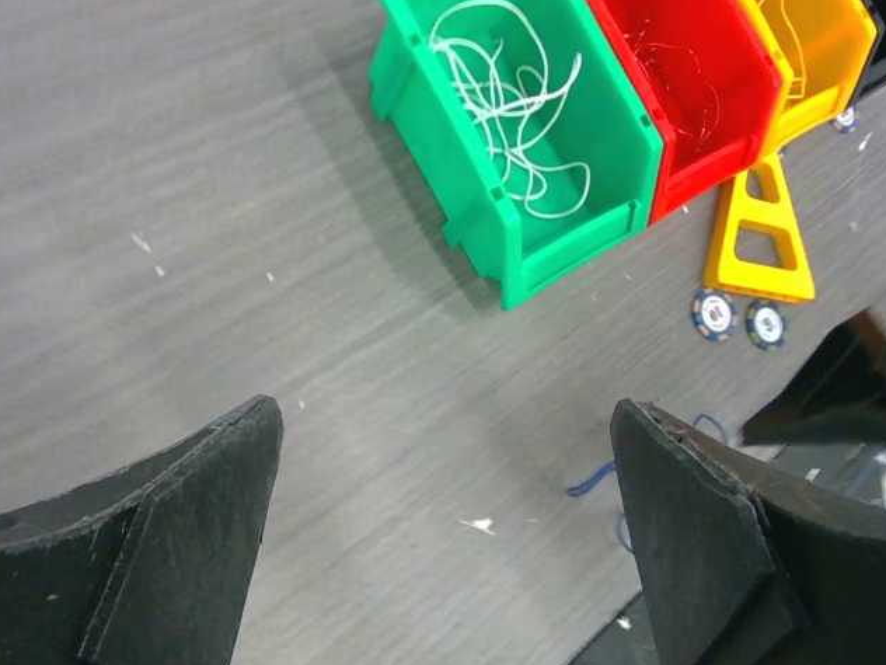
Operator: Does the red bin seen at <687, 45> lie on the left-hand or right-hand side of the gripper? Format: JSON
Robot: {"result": "right"}
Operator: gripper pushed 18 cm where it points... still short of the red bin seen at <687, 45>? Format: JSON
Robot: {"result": true}
